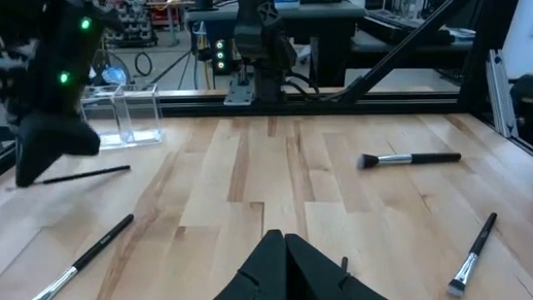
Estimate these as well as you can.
How far is the thin dark makeup brush at 90,174 from the end of the gripper fingers? Reply in plain English.
About 39.8 cm.
